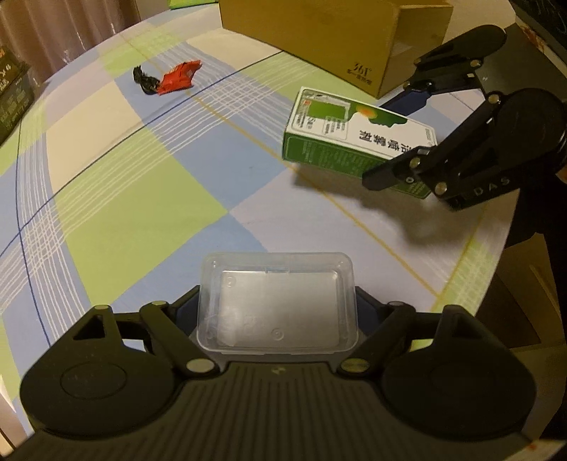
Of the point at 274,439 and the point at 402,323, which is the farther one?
the point at 402,323

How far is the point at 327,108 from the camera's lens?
172 millimetres

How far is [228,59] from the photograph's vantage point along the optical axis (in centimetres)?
33.0

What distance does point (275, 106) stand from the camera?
0.907ft

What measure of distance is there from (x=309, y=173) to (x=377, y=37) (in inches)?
6.92

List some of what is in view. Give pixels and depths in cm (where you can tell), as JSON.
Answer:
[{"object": "clear plastic box", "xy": [276, 283]}, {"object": "red wrapper", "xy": [177, 76], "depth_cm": 28.7}, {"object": "dark carton", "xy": [13, 92]}, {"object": "open cardboard box", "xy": [319, 35], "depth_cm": 27.2}]

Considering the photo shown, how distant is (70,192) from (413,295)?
35.8 cm

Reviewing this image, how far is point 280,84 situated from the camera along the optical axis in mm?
298

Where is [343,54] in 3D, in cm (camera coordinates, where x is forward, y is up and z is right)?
(26.9, 21.2, 8.0)

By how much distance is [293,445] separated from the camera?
3.6 centimetres

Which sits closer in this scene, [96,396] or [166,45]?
[96,396]

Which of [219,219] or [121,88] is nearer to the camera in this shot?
[219,219]

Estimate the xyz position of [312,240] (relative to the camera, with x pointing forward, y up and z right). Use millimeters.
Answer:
(204, -11, 26)

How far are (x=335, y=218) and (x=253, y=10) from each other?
1.151ft

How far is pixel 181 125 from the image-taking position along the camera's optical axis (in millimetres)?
267

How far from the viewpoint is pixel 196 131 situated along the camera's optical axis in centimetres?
26.2

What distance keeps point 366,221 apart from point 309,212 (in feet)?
0.158

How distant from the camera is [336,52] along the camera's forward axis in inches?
10.83
